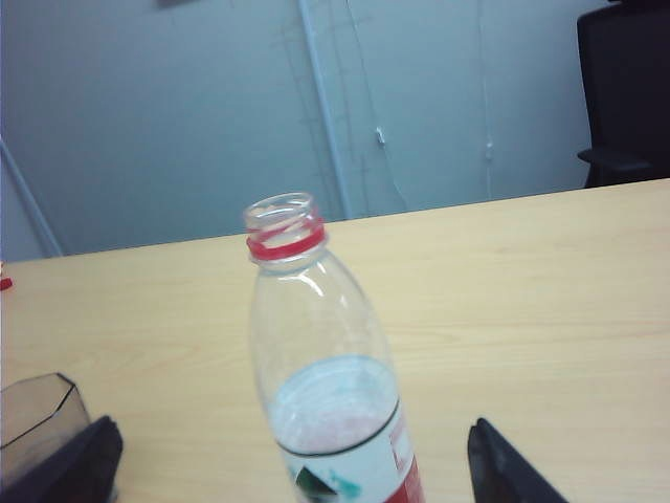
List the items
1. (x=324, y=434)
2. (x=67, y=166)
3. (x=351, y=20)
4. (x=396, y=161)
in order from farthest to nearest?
(x=67, y=166) → (x=396, y=161) → (x=351, y=20) → (x=324, y=434)

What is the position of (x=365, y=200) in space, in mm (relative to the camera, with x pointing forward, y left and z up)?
(2055, -108, 213)

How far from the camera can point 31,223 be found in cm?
245.6

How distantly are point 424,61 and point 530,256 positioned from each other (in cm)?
139.5

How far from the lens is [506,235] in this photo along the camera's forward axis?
0.65 metres

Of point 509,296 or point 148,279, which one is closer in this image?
point 509,296

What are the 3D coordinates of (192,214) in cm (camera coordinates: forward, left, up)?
(225.1, 70.3, 16.8)

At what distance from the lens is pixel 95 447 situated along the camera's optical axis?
0.301 feet

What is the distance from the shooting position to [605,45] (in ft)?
4.43

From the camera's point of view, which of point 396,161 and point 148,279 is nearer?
point 148,279

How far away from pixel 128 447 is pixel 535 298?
1.354 feet

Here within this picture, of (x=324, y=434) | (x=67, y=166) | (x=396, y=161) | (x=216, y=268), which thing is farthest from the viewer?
(x=67, y=166)

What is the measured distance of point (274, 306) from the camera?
0.611ft

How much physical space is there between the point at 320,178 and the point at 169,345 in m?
1.55

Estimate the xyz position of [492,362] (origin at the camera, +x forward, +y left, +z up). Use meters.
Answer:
(0.417, -0.132, -0.098)

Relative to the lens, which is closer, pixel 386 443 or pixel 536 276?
pixel 386 443

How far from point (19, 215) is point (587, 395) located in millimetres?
2723

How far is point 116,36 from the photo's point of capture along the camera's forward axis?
1961 mm

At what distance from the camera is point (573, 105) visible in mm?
1719

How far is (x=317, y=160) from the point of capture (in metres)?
2.02

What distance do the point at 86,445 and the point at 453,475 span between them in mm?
288

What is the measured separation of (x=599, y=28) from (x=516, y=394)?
4.440 ft

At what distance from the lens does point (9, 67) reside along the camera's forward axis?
2119 mm
